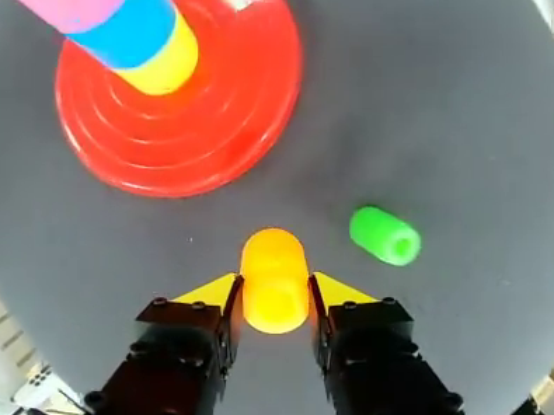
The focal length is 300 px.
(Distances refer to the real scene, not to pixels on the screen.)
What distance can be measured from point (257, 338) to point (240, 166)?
134mm

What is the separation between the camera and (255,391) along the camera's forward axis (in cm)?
22.6

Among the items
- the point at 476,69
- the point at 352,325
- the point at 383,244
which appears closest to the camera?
the point at 352,325

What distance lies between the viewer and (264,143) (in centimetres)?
17.3

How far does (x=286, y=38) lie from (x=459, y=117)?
148 mm

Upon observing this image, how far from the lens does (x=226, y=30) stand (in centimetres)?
15.3

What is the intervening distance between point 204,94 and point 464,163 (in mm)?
201

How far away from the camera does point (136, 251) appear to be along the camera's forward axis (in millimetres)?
198

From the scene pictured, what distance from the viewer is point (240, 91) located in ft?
0.531

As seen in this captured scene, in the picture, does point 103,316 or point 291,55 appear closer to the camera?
point 291,55

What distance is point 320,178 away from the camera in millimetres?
197

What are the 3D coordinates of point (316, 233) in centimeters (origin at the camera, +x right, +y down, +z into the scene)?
(2.7, 1.8, 20.3)

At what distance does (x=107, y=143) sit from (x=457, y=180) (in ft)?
0.835

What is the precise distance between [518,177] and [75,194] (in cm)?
37.8

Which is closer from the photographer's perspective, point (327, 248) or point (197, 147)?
point (197, 147)

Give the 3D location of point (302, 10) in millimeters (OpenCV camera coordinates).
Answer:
(17, -137, 175)

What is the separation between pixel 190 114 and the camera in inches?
6.35

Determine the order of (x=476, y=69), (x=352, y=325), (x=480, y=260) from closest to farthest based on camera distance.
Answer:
(x=352, y=325)
(x=476, y=69)
(x=480, y=260)

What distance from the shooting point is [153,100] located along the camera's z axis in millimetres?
158

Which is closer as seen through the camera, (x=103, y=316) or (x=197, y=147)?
(x=197, y=147)

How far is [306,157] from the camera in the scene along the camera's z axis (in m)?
0.194

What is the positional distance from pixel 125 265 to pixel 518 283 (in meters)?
0.369

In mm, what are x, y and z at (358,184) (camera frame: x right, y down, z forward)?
(56, -15, 199)
